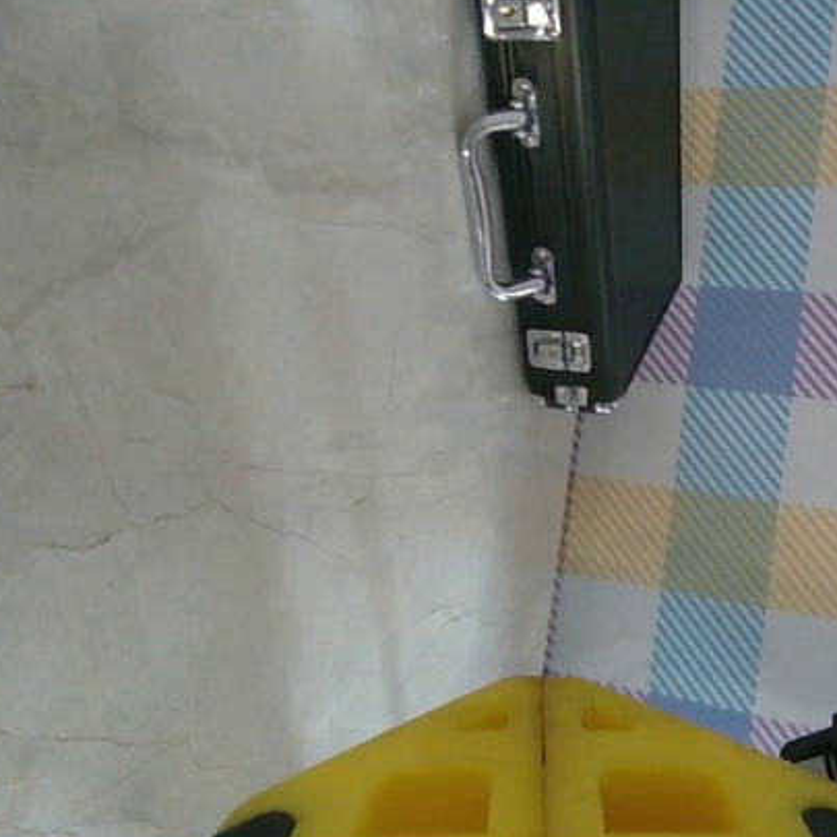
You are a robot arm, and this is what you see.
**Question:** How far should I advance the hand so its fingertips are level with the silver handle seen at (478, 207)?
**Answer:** 0.381 m.

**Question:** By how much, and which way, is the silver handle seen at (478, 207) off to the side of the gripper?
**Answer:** Left 0.031 m.

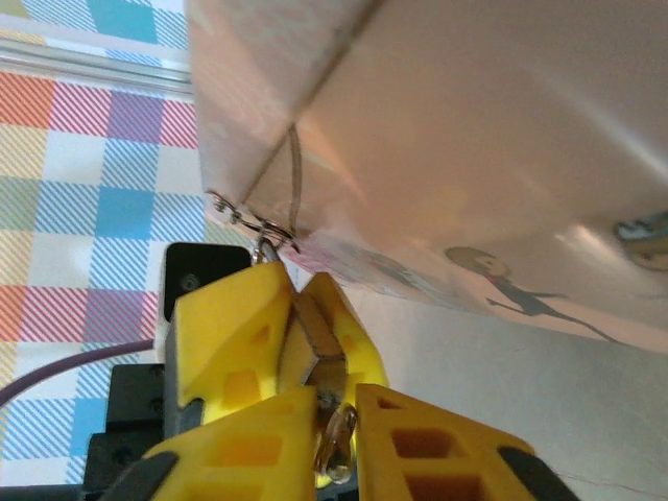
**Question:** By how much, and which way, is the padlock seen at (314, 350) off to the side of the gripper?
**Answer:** Left 0.005 m.

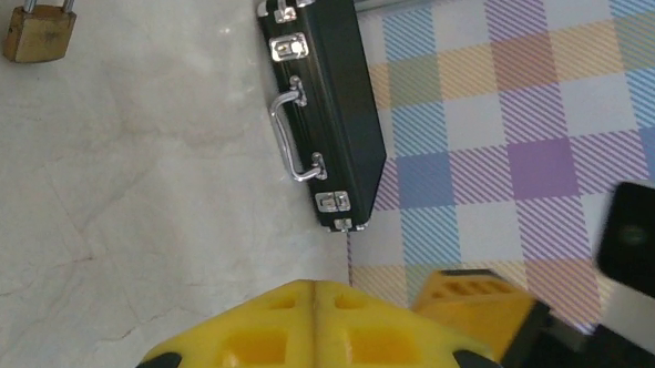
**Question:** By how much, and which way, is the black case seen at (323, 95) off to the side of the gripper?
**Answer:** Right 0.014 m.

